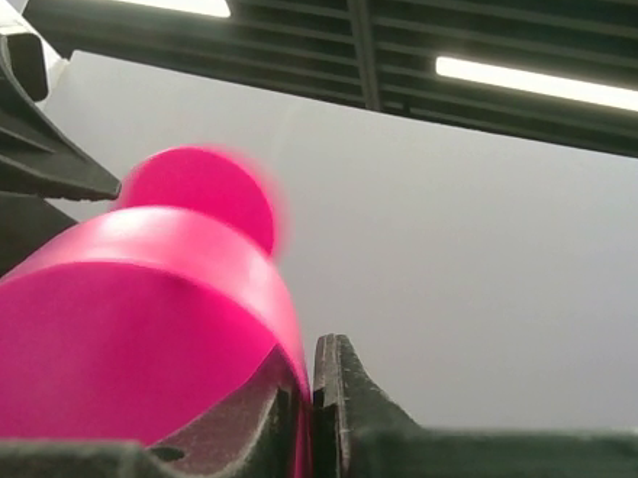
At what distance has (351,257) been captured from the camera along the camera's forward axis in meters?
0.778

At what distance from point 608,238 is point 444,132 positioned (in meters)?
0.267

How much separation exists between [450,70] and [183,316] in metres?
2.544

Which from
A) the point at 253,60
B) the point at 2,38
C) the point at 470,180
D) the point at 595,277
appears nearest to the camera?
the point at 2,38

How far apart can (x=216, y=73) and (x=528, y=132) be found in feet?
5.333

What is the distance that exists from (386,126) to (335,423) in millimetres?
788

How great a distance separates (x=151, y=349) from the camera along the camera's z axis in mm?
140

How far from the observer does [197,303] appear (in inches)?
5.44

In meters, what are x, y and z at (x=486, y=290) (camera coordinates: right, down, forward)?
(0.218, 0.067, 0.731)

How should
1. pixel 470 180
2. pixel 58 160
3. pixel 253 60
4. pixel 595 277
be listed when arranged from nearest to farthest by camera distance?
1. pixel 58 160
2. pixel 595 277
3. pixel 470 180
4. pixel 253 60

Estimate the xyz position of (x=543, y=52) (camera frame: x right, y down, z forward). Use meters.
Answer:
(0.874, -0.724, 2.231)

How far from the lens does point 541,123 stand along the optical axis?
2617 millimetres

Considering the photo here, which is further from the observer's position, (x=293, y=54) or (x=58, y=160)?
(x=293, y=54)

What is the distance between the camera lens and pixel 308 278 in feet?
2.547

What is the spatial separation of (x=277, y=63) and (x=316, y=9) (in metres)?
0.496

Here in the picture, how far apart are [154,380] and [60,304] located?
0.028 metres

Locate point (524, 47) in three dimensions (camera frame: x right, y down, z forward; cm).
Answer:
(79.9, -74.5, 223.2)

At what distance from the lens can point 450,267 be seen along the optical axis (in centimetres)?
75.1

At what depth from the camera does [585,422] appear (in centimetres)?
65.4

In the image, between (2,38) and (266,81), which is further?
(266,81)

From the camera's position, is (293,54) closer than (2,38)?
No

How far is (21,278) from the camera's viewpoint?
0.129 metres

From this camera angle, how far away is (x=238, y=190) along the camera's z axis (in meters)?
0.262
